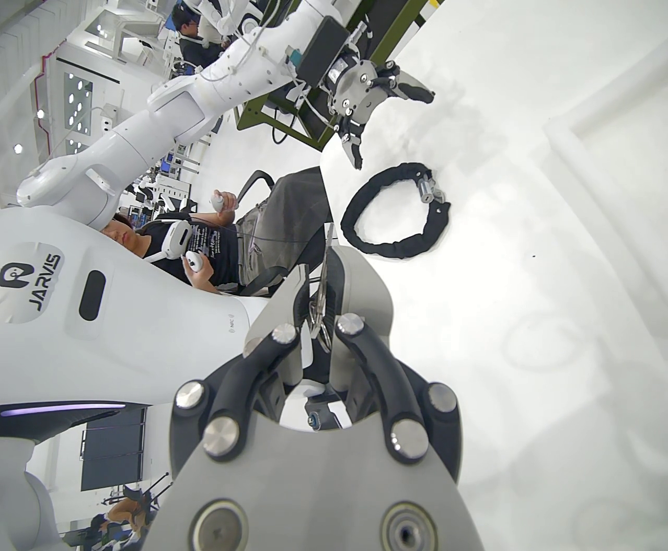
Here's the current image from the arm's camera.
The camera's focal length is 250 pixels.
How long would a straight line from the point at (130, 11) to the point at (225, 453) be?
(1) 1.608 meters
(2) 5.833 meters
(3) 3.796 meters
(4) 2.471 meters
Answer:
2
How far would I have to move to get from the point at (288, 25) to the point at (494, 123) in a straight line?
(1) 0.662 meters
(2) 0.180 meters
(3) 0.094 meters
(4) 0.345 meters
Answer:
4
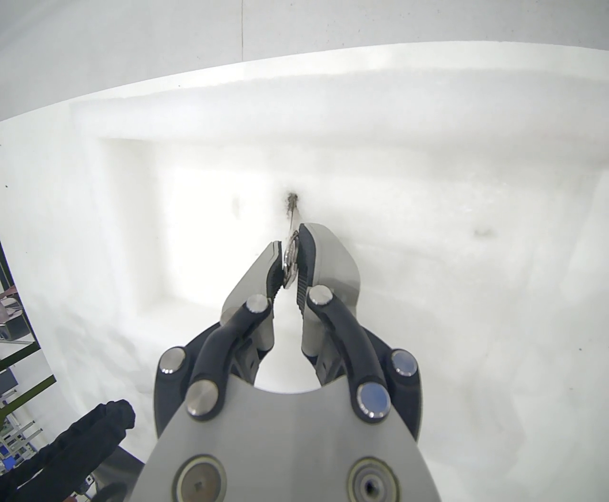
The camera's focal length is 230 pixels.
How long would a straight line from the point at (464, 429) to the key near (289, 259) be?
(1) 0.638 meters
(2) 1.213 meters
(3) 0.336 meters
(4) 0.176 meters
Answer:
4
How far would I have to move to get from the point at (251, 308) to the point at (455, 305) in a straight line?
(1) 0.188 meters
(2) 0.335 meters
(3) 0.598 meters
(4) 0.105 meters
Answer:
4
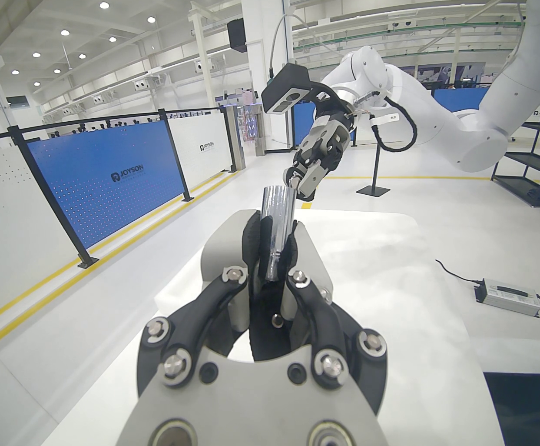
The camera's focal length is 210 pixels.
How long would a straight line from the point at (442, 410) to the chrome cylinder near (276, 224) be?
(1) 0.359 meters
(2) 0.556 meters
(3) 0.232 meters
Answer:
1
How far would I have to move to get from the point at (281, 52) to the point at (159, 62) in a straight line?
(1) 2.045 meters
(2) 5.716 meters
(3) 3.419 meters
Answer:
3
